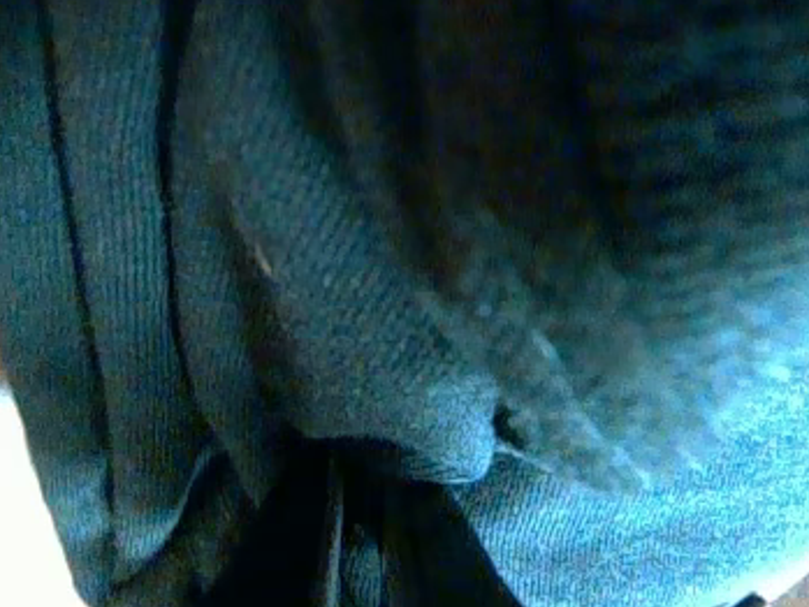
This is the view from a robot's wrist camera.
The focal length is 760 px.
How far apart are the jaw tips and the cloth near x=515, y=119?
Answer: About 5.3 centimeters from the cloth near x=515, y=119.
